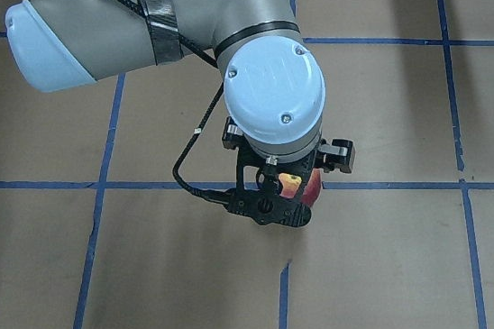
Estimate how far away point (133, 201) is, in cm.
83.3
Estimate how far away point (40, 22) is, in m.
0.481
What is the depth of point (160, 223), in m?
0.823
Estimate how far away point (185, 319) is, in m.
0.763
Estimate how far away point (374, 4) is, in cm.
101.1
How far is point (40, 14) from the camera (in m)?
0.485
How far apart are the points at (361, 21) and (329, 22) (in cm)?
5.1
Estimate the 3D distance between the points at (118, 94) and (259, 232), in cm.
29.4
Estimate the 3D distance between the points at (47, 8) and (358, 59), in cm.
53.2
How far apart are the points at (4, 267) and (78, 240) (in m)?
0.090
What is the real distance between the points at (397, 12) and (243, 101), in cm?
57.1
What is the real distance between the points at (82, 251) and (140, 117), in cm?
19.7
